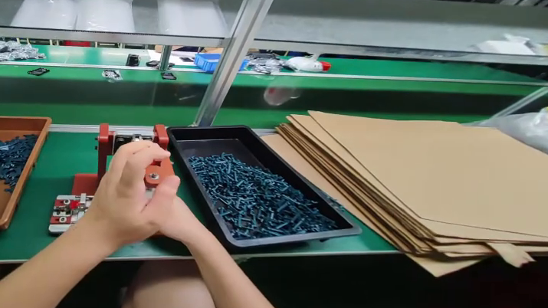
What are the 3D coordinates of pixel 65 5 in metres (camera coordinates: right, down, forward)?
(-0.404, -0.441, 0.349)

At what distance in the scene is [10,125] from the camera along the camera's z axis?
0.410 meters

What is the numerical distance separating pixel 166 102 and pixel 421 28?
1018 millimetres

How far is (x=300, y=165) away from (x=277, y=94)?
1145mm

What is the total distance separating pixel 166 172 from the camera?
41.0 centimetres

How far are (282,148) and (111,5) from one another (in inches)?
28.70

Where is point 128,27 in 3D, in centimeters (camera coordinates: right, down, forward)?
(-26.5, -36.4, 42.4)

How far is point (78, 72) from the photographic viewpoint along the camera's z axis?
86.4 cm

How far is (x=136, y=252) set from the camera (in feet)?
1.392

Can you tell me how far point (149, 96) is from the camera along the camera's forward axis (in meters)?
1.244

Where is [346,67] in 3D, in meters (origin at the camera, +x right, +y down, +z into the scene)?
(0.459, -0.758, 2.001)

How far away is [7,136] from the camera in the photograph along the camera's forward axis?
0.413 m

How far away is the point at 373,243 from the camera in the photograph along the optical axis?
0.704m

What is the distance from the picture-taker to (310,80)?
1.790 metres

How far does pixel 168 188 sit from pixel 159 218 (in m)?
0.039

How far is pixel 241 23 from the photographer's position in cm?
49.9
